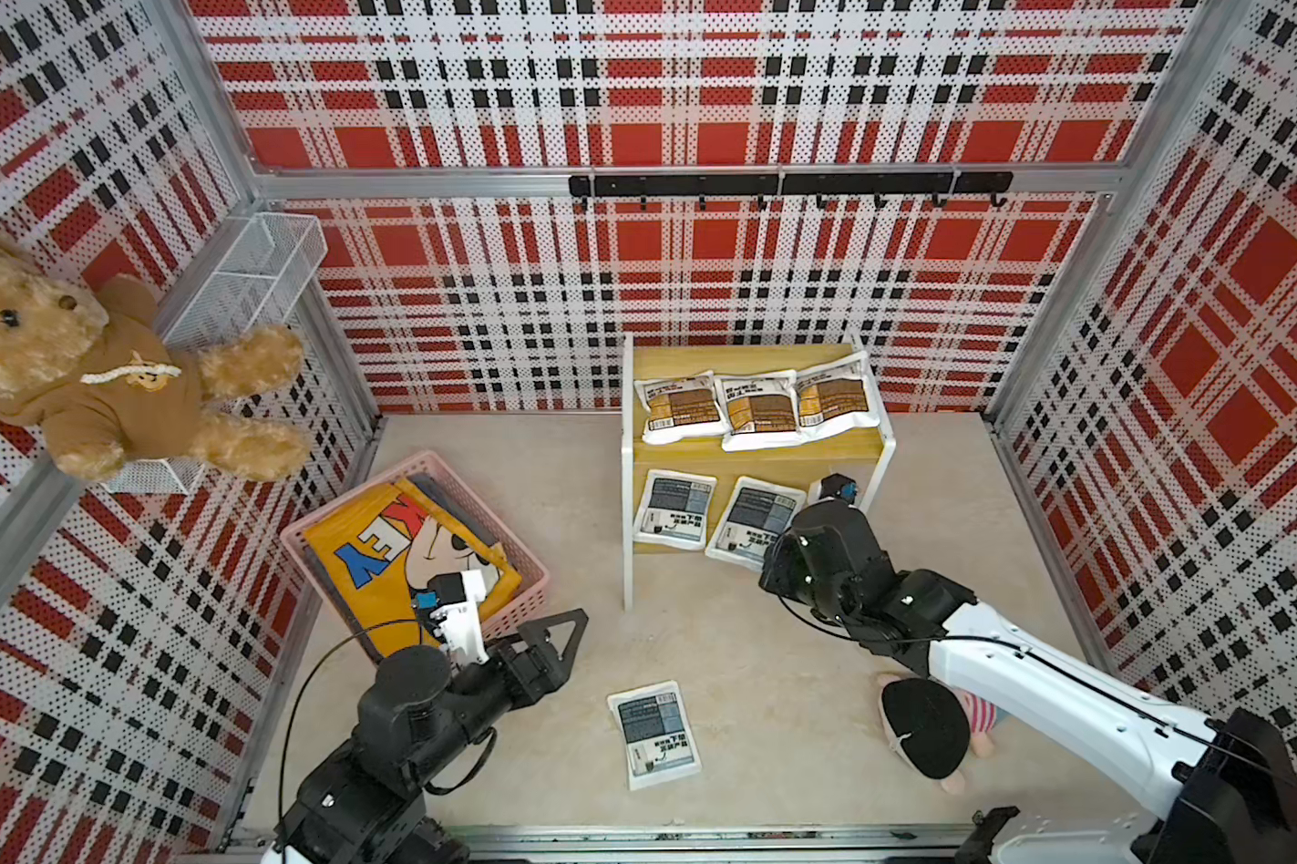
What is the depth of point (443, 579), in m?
0.635
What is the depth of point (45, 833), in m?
0.611
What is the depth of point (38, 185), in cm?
61.6
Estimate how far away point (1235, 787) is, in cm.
46.1
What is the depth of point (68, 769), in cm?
63.9
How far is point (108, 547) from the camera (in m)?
0.690
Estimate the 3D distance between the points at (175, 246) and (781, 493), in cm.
79.3
